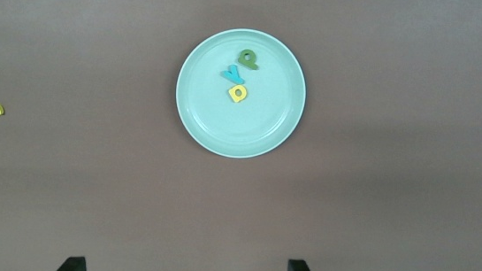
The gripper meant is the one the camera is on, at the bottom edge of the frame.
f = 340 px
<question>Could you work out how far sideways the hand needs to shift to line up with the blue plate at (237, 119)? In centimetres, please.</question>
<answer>5.5 to the right</answer>
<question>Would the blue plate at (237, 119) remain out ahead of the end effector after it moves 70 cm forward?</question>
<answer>Nope.</answer>
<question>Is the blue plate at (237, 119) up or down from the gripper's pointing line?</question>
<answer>up</answer>
